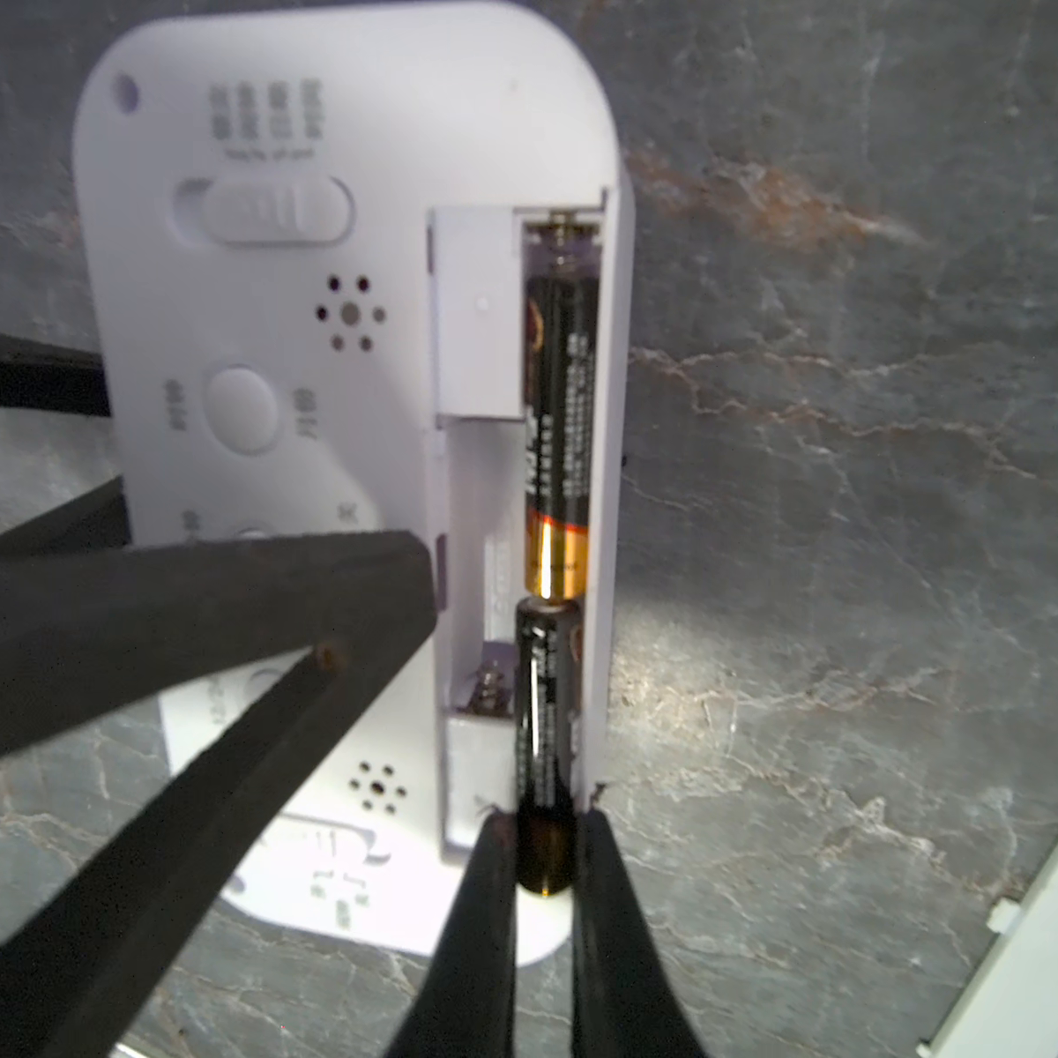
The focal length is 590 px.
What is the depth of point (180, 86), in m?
0.07
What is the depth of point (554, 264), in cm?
7.3
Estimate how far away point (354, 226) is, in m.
0.07
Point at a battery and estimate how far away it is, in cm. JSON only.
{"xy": [546, 622], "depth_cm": 8.2}
